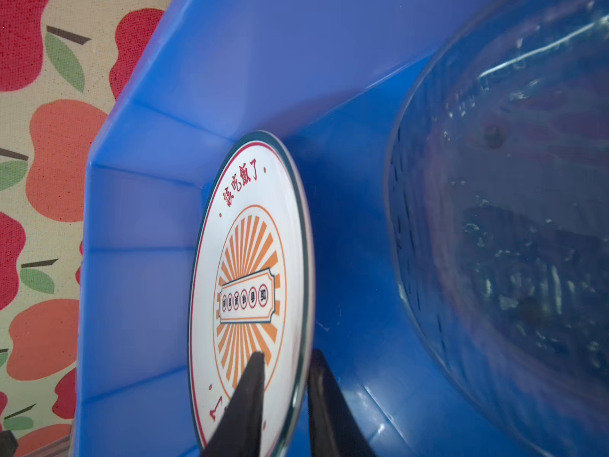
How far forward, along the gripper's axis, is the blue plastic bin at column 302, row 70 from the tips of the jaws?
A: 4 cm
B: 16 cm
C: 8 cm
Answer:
C: 8 cm
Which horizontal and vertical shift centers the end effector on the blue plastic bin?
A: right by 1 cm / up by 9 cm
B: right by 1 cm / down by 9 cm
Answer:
A: right by 1 cm / up by 9 cm
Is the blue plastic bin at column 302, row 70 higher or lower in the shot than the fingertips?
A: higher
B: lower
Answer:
A: higher
